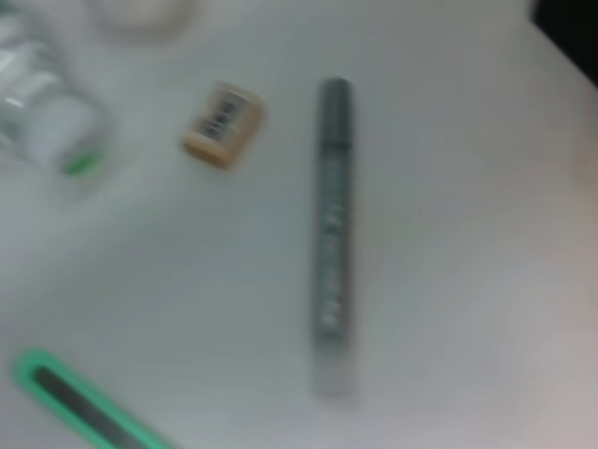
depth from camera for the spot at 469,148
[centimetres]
34.8 cm
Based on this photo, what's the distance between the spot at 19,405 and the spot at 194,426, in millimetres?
69 mm
